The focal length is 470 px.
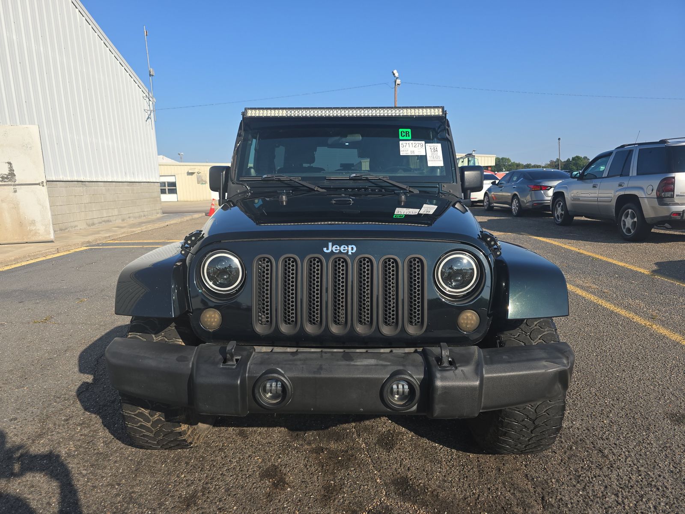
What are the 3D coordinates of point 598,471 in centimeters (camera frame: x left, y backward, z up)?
(-127, -234, -106)

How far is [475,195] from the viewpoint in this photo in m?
19.1

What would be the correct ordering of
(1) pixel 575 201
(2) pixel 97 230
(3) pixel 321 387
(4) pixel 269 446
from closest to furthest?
(3) pixel 321 387 → (4) pixel 269 446 → (1) pixel 575 201 → (2) pixel 97 230

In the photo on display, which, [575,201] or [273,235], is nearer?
[273,235]

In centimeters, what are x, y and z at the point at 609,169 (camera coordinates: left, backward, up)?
(-538, -953, 176)

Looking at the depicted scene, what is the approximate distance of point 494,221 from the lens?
520 inches

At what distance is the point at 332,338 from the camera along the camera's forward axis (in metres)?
2.17

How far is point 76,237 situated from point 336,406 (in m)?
11.3

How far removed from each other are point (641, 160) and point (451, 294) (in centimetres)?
834

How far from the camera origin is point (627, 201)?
897cm

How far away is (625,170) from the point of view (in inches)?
353

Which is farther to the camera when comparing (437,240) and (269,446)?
(269,446)

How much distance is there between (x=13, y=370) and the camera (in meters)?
3.63

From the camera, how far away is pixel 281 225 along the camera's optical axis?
2.29 m

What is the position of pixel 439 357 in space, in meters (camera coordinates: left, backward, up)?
(-0.41, -1.98, -0.42)

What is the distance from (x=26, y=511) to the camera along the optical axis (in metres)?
2.08

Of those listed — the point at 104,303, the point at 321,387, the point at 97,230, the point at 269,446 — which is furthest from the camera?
the point at 97,230

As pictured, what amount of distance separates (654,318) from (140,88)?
1892 centimetres

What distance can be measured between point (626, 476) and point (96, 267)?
25.3ft

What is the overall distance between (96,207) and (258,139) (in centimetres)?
1242

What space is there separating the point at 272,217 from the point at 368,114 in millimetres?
1648

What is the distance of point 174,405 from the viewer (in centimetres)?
210
